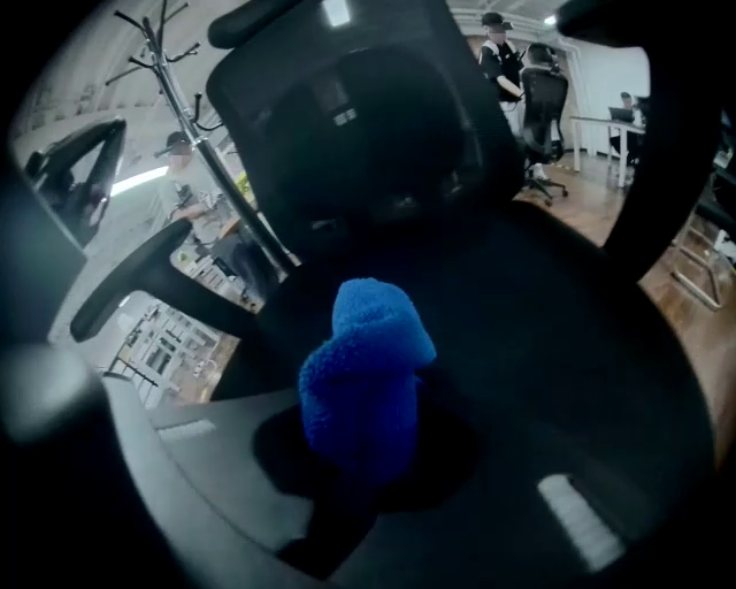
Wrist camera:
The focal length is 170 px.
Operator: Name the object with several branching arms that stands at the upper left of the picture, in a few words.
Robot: A metal coat rack
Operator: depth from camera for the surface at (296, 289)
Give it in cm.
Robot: 31.2 cm.
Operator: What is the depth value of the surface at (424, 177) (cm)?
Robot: 23.1 cm.
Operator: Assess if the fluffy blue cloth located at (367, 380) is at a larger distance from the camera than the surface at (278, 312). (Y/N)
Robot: N.
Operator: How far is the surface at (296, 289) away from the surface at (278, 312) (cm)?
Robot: 5.5 cm.
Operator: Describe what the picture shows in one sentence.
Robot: A fluffy blue cloth sits on a black office chair in a room with a wooden floor, with a coat rack and several people in the background.
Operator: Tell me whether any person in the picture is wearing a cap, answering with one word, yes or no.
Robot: Yes
